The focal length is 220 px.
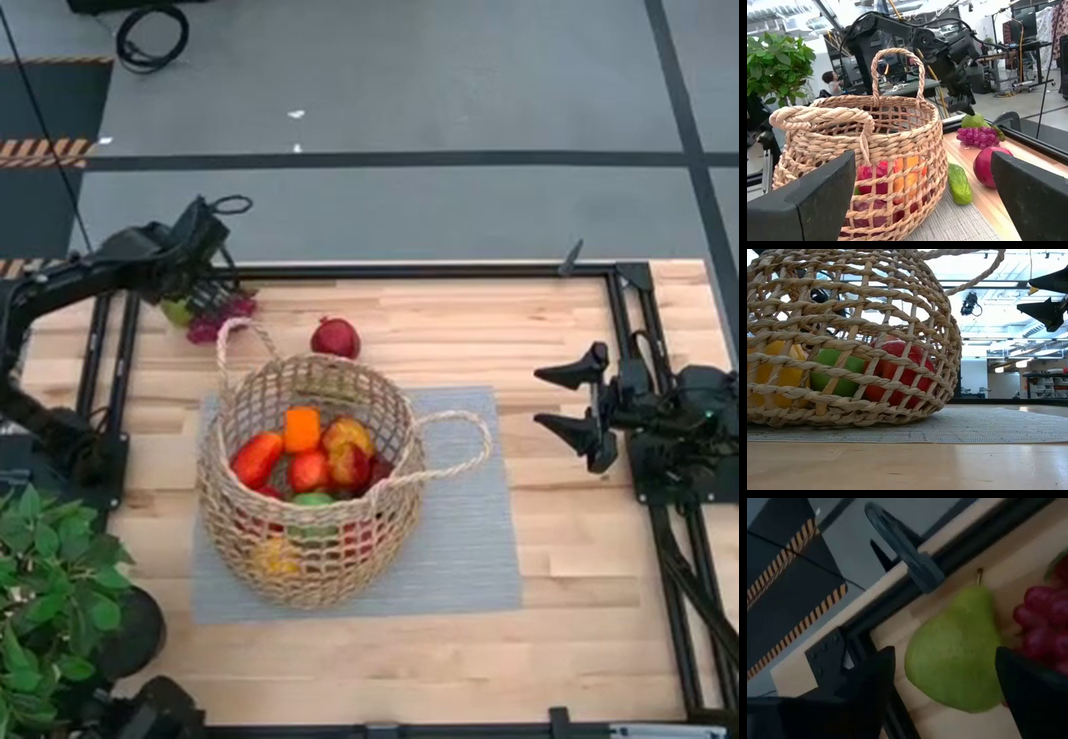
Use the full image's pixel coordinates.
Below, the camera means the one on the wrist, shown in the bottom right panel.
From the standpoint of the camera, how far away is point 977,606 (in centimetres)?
14.7

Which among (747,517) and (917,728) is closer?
(917,728)

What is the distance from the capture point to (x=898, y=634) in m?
0.228

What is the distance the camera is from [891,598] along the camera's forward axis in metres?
0.210

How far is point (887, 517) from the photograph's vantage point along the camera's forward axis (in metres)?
0.199

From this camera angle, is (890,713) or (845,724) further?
(890,713)

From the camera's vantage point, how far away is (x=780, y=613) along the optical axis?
1.687 meters

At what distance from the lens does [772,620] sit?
173.4 cm

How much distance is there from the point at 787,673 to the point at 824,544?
1314mm

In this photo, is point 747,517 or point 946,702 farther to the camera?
point 747,517

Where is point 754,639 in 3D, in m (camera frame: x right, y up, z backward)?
(-1.223, -0.170, -1.859)

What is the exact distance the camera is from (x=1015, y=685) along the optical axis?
0.083m

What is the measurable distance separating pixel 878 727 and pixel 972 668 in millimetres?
67

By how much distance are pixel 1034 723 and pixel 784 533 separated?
1.950 m

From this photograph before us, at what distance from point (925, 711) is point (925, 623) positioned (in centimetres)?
11.2

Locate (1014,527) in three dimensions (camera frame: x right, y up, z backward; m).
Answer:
(0.087, 0.074, -0.168)

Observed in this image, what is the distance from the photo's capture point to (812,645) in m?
0.273
